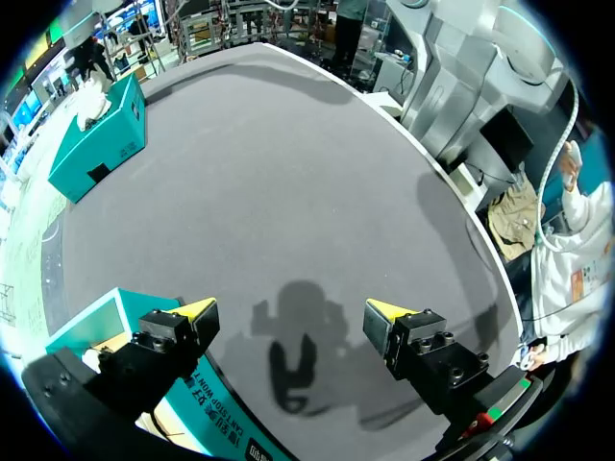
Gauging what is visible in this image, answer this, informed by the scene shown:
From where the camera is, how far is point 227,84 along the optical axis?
49.7 centimetres

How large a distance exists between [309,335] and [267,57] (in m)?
0.95

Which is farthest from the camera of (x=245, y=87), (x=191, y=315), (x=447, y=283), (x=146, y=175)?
(x=245, y=87)

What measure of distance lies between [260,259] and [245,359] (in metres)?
0.15

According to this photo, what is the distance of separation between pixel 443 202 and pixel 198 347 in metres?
0.50

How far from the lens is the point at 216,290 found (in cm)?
27.8

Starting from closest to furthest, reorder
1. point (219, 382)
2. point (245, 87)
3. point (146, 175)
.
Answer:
point (219, 382) → point (146, 175) → point (245, 87)

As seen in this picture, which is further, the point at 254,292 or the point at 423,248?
the point at 423,248

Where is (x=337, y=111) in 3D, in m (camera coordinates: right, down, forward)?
(0.096, -0.308, 0.461)

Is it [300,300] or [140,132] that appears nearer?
[300,300]

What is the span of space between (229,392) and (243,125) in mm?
522

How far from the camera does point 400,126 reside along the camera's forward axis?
476 millimetres

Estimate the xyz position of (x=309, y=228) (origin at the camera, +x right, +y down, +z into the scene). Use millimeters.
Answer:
(15, -3, 329)

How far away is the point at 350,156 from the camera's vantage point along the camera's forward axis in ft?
1.31

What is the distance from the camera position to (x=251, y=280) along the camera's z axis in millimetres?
289

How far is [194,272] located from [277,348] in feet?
0.56

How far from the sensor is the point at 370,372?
245mm

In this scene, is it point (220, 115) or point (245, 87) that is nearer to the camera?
point (220, 115)

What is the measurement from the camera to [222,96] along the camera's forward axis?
1.524 feet

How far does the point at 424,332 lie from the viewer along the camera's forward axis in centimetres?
6.5

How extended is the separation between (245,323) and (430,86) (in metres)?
0.89

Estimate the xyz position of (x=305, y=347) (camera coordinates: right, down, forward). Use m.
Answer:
(0.006, 0.168, 0.258)

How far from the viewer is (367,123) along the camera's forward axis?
455 mm
